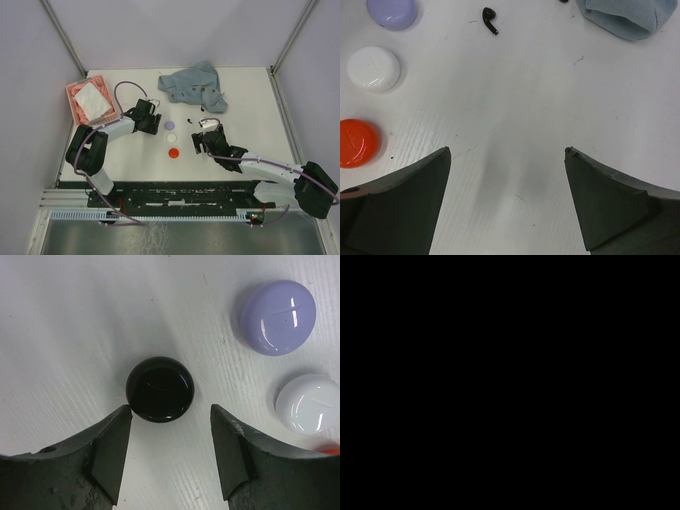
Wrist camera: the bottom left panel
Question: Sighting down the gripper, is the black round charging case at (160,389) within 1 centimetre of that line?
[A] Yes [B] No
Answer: B

